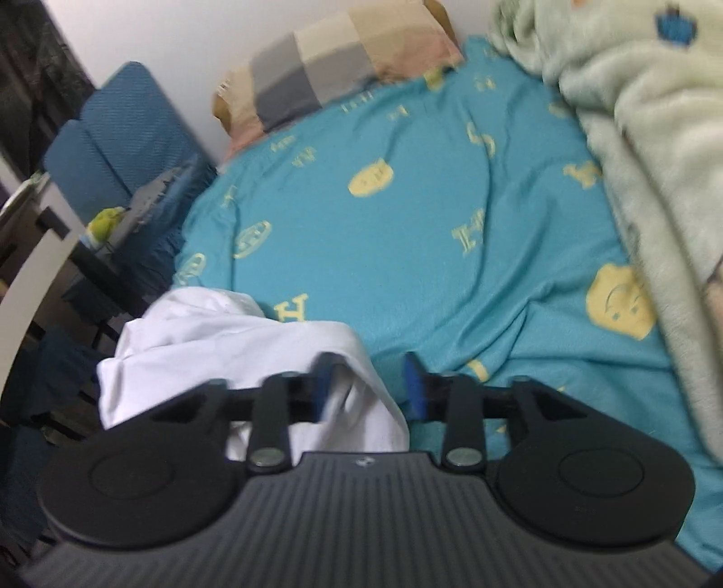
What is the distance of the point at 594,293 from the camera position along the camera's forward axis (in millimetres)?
239

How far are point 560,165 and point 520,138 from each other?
91 mm

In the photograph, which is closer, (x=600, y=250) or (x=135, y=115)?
(x=600, y=250)

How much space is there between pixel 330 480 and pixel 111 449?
0.05 metres

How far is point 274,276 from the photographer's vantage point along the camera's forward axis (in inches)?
16.06

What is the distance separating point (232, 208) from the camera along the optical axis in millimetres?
598

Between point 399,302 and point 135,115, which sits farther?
point 135,115

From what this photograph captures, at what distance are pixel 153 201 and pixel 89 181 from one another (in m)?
0.57

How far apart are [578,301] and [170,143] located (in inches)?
55.68

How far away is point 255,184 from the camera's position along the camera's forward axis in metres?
0.62

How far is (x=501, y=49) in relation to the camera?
0.58 meters

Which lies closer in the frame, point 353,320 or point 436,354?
point 436,354

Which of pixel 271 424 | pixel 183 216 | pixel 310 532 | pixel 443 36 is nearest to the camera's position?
pixel 310 532

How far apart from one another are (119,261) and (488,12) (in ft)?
5.26

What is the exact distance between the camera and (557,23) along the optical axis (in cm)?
29.8

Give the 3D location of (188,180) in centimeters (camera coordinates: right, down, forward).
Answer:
(-59.1, -33.2, 96.2)

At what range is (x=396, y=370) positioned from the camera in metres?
0.24

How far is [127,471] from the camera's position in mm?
42

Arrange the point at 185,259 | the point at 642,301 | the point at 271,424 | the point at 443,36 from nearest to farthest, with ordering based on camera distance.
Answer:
the point at 271,424 → the point at 642,301 → the point at 185,259 → the point at 443,36

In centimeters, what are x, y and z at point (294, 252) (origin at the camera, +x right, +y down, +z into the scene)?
(-9.3, -3.6, 42.3)

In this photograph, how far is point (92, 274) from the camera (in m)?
0.66

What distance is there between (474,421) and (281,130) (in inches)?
34.26

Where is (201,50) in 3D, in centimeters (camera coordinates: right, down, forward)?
(-61.4, -85.3, 91.2)
